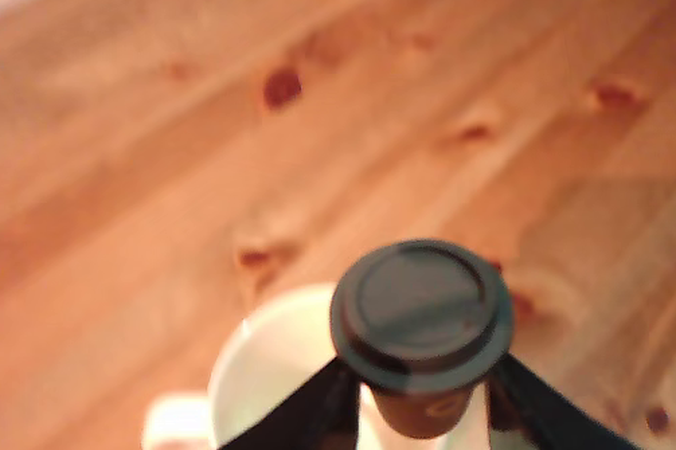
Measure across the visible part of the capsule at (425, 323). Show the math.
Actual size ≈ 3.3 cm
Edges: (366, 383), (487, 262)
Apparent size = √((487 - 366)² + (383 - 262)²) = 171 px
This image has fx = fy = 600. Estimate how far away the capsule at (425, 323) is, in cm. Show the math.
Depth = focal length · actual size / apparent size = 600 · 3.3 / 171 = 11.6 cm
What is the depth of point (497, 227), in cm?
35.9
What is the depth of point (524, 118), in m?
0.417
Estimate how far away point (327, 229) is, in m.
0.354
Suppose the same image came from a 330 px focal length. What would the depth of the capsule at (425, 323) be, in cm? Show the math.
Depth = focal length · actual size / apparent size = 330 · 3.3 / 171 = 6.4 cm
